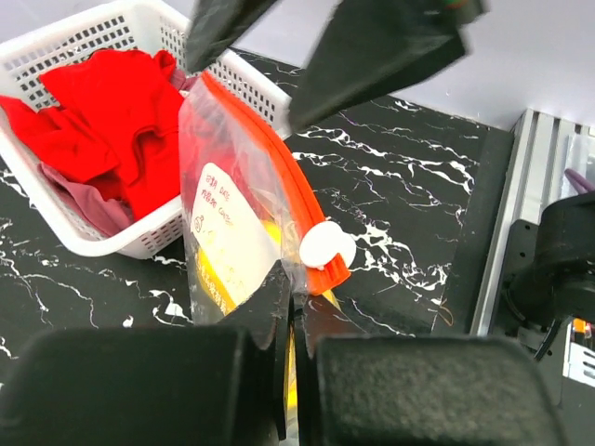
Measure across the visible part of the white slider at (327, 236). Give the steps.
Actual size: about 1.3 cm
Edges: (327, 221), (327, 263)
Size in the image = 263 - 221 = 42 px
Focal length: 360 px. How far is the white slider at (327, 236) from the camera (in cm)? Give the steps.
Distance = focal length * actual size / size in the image = 360 * 1.3 / 42 = 11.1 cm
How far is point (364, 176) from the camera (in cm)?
47.5
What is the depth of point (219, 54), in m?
0.124
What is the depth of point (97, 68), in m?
0.427
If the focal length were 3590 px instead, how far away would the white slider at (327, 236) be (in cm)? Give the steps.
Distance = focal length * actual size / size in the image = 3590 * 1.3 / 42 = 111.1 cm
